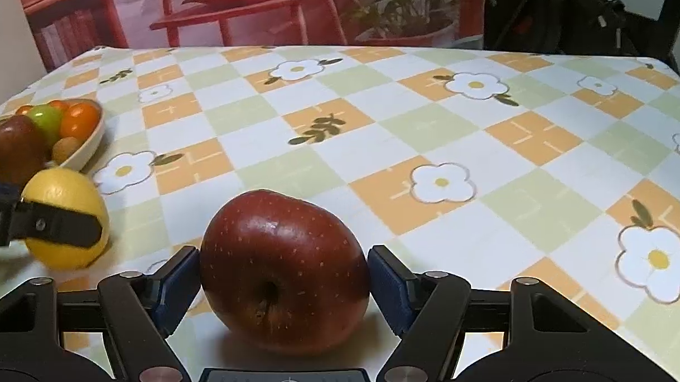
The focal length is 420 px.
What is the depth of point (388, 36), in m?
1.090
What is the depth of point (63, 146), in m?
0.308
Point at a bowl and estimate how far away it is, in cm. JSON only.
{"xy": [78, 159], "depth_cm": 29.6}
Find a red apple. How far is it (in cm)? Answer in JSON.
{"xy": [283, 268], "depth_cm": 11.9}
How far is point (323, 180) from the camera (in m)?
0.259
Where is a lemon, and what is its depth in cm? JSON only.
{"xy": [59, 187], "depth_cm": 20.5}
